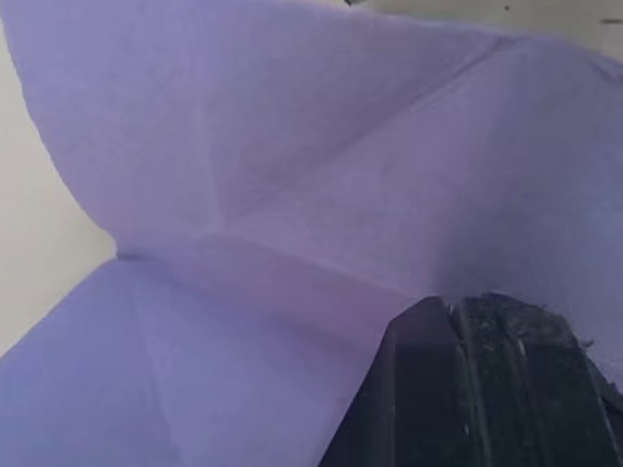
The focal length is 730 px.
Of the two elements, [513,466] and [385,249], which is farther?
[385,249]

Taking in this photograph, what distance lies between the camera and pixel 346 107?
0.082m

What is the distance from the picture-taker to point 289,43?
79 millimetres

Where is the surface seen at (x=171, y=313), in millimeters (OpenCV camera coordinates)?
(-22, 13, 118)

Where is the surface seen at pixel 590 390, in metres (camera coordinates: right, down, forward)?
(0.026, 0.014, 0.063)

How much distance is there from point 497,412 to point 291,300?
0.051m

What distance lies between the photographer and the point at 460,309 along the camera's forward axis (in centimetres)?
7.1

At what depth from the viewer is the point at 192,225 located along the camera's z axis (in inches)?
4.21

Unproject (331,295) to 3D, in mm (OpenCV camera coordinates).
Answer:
(3, 9, 104)

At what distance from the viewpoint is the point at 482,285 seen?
0.288 feet

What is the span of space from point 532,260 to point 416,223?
0.58 inches

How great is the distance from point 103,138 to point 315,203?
3.0 centimetres

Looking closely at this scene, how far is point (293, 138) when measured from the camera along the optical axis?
8.8cm

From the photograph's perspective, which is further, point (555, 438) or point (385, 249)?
point (385, 249)

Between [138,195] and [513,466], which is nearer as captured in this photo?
[513,466]

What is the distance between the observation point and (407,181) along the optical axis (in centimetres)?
8.6

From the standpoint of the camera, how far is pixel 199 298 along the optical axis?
0.118m

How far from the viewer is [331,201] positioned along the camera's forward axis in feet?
0.303

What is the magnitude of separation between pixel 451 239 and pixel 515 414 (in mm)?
30

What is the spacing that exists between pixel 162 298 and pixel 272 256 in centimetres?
2.4
